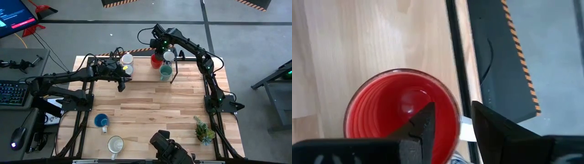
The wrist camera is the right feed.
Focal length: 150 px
1. Could you work out how far sideways the hand must move to line up with the red mug @ [399, 116]? In centimeters, please.
Left by 6.3 centimeters.
2. What is the depth gap between the gripper fingertips and the red mug @ [399, 116], along the approach direction only? In centimeters, please.
~6.4 centimeters.
